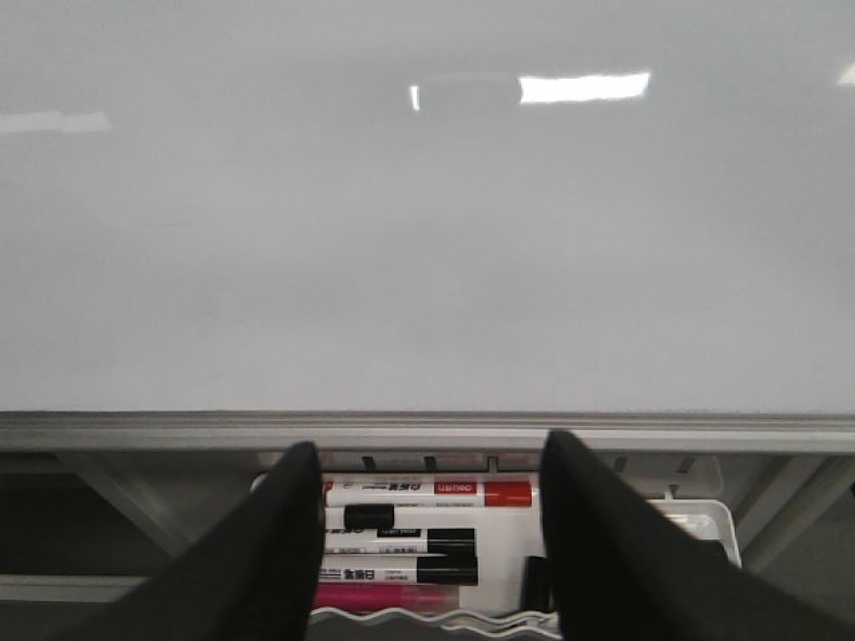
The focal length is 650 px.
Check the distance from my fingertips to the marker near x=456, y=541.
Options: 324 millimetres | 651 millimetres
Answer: 324 millimetres
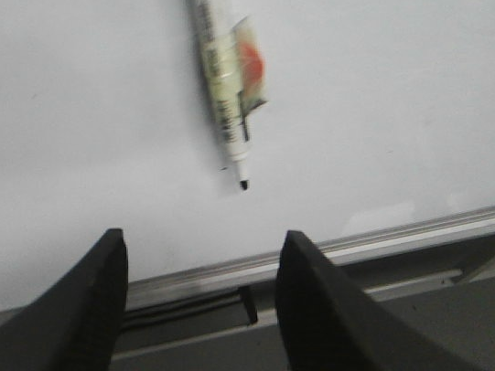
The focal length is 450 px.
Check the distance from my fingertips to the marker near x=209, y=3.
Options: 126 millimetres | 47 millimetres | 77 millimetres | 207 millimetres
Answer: 126 millimetres
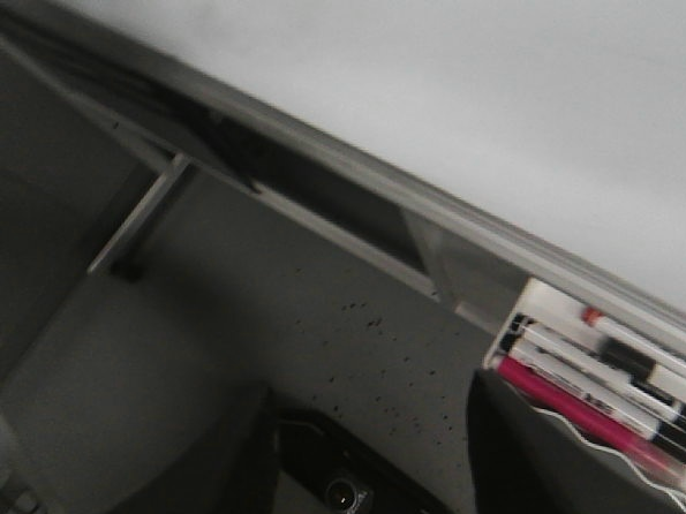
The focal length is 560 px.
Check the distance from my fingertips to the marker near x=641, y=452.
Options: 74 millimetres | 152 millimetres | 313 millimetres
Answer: 313 millimetres
